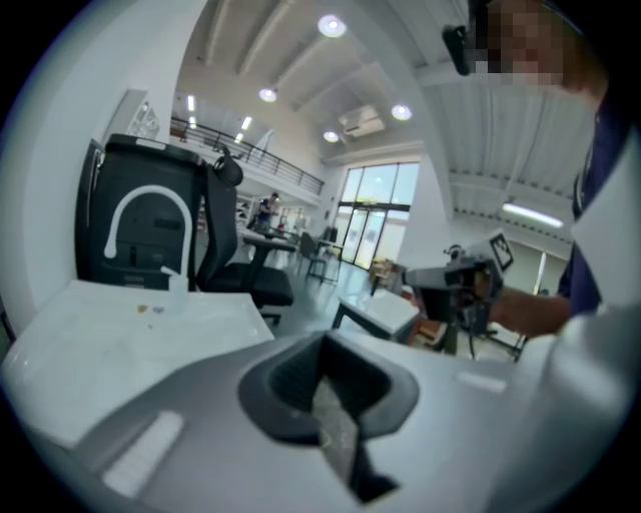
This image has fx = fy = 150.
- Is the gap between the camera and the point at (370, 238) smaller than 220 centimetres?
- no
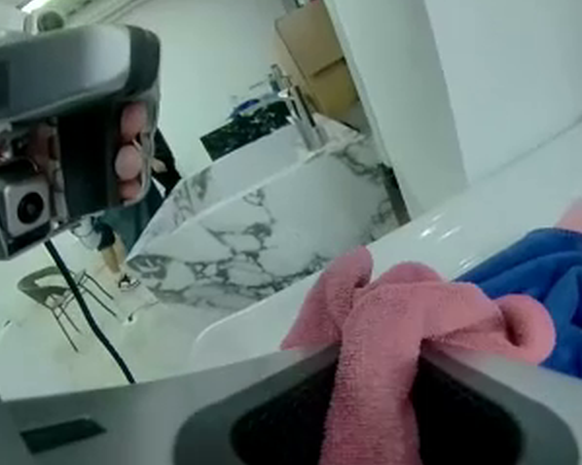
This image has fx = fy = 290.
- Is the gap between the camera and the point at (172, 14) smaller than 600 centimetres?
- yes
